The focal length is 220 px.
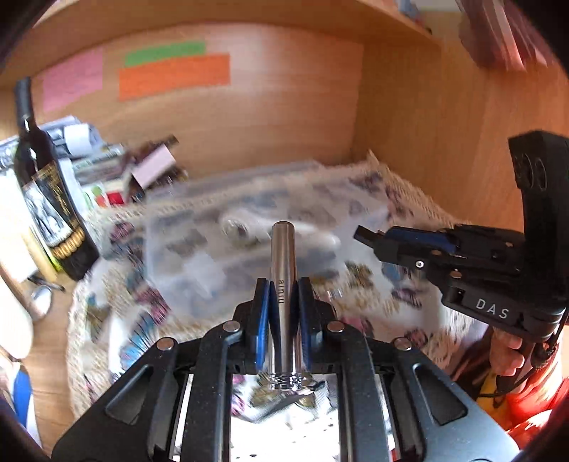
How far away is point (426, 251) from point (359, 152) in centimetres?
45.7

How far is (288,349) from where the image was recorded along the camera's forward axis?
9.2 centimetres

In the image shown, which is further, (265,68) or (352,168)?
(352,168)

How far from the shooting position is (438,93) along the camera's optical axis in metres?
0.265

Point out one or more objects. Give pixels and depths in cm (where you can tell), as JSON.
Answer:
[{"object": "clear plastic organizer box", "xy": [245, 227]}, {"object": "dark wine bottle", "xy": [46, 192]}, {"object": "slim tube", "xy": [283, 284], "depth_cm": 11.5}]

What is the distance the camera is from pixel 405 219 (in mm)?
354

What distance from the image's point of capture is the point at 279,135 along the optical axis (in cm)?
43.8

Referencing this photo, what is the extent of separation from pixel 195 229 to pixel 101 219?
0.156m

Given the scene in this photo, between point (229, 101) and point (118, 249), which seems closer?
point (118, 249)

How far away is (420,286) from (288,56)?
45.9 cm

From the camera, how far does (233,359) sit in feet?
0.221

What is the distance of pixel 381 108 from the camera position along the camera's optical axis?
15.81 inches

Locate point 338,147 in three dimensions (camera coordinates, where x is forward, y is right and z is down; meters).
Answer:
(0.517, 0.135, -0.209)

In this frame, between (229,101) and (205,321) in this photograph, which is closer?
(205,321)

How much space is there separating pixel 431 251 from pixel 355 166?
0.400 metres

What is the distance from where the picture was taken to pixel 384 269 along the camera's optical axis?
0.259 m

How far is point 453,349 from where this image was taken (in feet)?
0.509

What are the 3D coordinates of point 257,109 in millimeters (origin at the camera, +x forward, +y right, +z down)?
(384, -54, -236)
